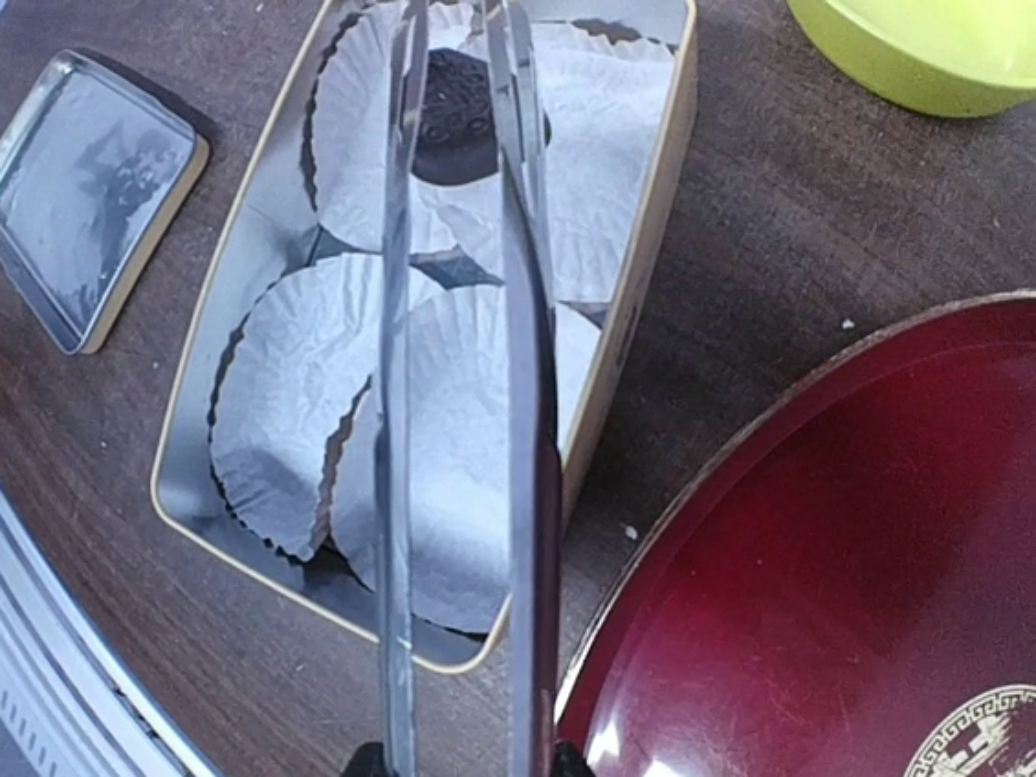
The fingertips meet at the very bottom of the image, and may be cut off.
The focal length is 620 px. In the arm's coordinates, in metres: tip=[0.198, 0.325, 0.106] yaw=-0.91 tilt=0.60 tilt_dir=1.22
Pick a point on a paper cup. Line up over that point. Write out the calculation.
Paper cup: at (349, 129)
Going straight down, the gripper lands at: (574, 639)
Error right in the image ~ -0.066 m
Error up in the image ~ 0.171 m
Image right, in the arm's axes = (cos(yaw), sin(yaw)) = (cos(-0.91), sin(-0.91)) = (0.614, -0.790)
Image up, in the arm's axes = (-sin(yaw), cos(yaw)) = (0.790, 0.614)
Move = error right * image right + error up * image up = -0.066 * (0.614, -0.790) + 0.171 * (0.790, 0.614) = (0.095, 0.157) m
New position = tip + move = (0.198, 0.325) + (0.095, 0.157) = (0.293, 0.482) m
Length of the move = sqrt(0.095**2 + 0.157**2) = 0.184 m
Lined up to begin with (within 0.02 m)? 0.184 >= 0.02, so no
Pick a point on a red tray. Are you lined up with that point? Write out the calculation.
Red tray: at (816, 552)
Going straight down, the gripper lands at: (574, 639)
Error right in the image ~ 0.072 m
Error up in the image ~ 0.025 m
Image right, in the arm's axes = (cos(yaw), sin(yaw)) = (cos(-0.91), sin(-0.91)) = (0.614, -0.790)
Image up, in the arm's axes = (-sin(yaw), cos(yaw)) = (0.790, 0.614)
Move = error right * image right + error up * image up = 0.072 * (0.614, -0.790) + 0.025 * (0.790, 0.614) = (0.064, -0.042) m
New position = tip + move = (0.198, 0.325) + (0.064, -0.042) = (0.262, 0.283) m
Length of the move = sqrt(0.064**2 + (-0.042)**2) = 0.077 m
Lined up (within 0.02 m)? 0.077 >= 0.02, so no
